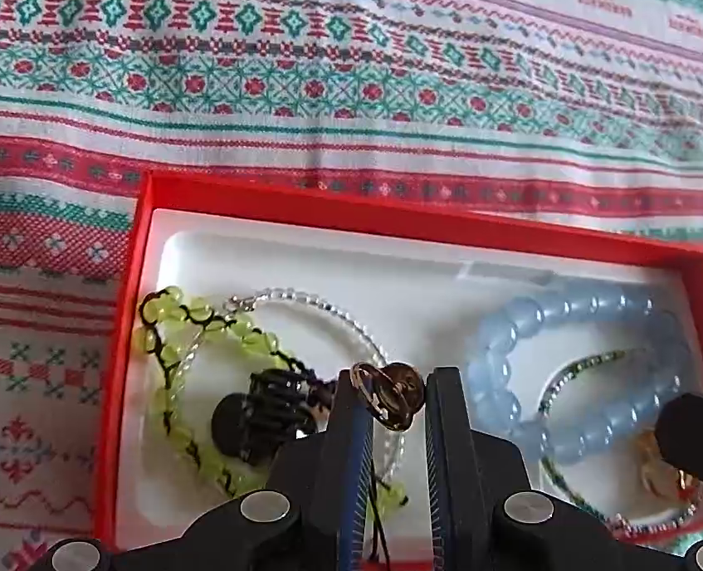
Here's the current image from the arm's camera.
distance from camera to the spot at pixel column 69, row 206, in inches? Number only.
7
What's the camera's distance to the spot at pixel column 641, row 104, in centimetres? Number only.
29
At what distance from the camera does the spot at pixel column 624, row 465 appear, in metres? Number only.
0.16
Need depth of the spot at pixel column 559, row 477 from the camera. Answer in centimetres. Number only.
16
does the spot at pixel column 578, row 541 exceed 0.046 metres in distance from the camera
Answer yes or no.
Yes.
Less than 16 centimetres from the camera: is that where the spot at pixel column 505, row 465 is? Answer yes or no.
Yes.
